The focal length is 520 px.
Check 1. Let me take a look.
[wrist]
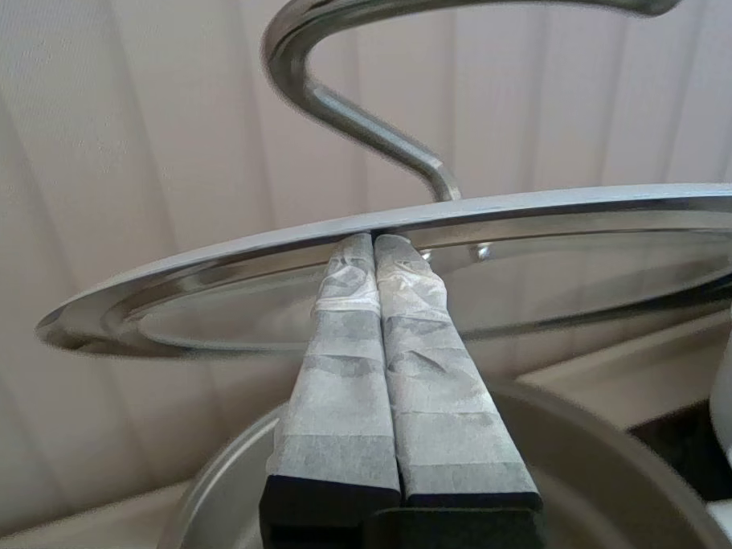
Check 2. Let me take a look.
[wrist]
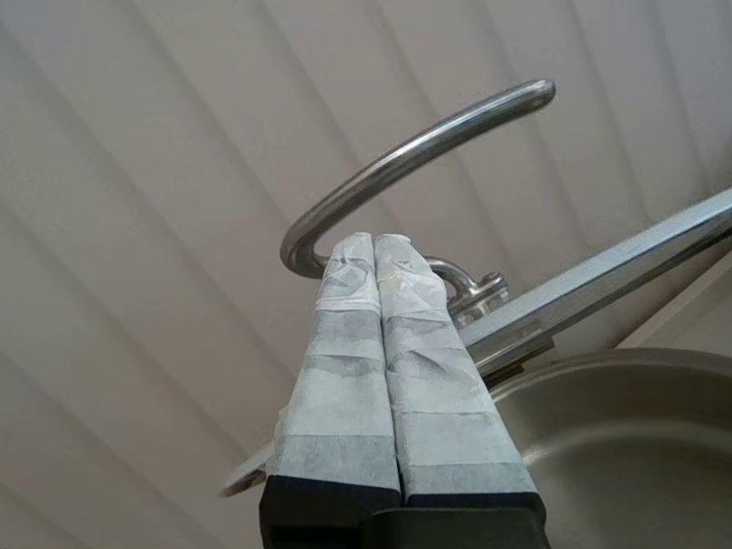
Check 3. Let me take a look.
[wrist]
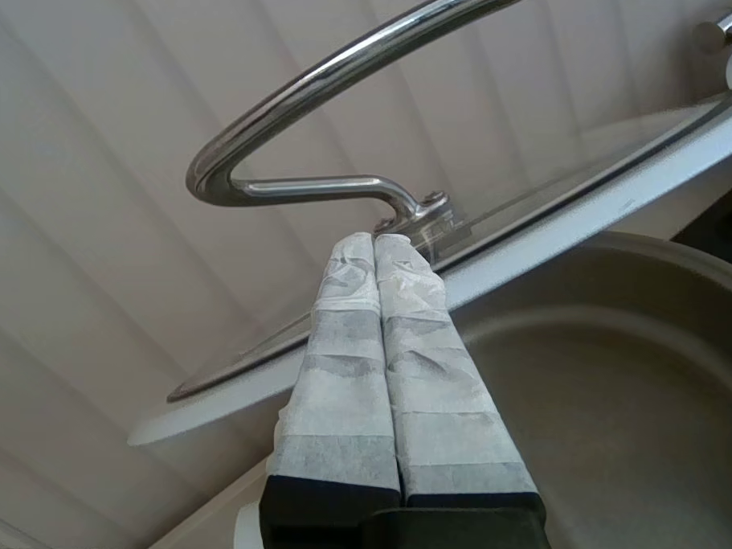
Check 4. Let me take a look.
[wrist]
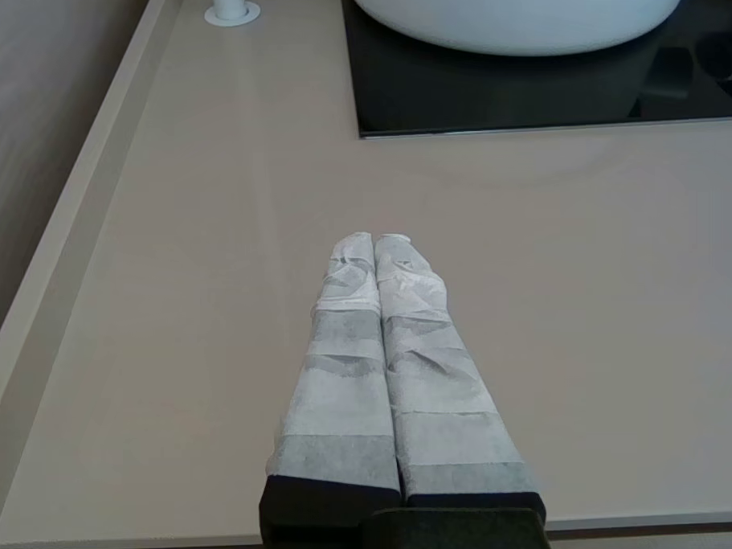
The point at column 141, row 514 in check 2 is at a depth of 43.8 cm.
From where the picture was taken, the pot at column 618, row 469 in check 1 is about 35.0 cm away.
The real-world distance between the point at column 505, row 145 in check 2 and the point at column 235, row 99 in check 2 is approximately 23.4 cm.
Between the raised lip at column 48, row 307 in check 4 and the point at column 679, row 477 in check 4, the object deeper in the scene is the raised lip at column 48, row 307 in check 4.
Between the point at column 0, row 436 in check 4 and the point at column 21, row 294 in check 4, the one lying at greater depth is the point at column 21, row 294 in check 4.
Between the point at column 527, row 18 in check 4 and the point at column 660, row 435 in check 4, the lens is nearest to the point at column 660, row 435 in check 4.
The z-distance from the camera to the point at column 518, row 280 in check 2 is 51.4 cm.
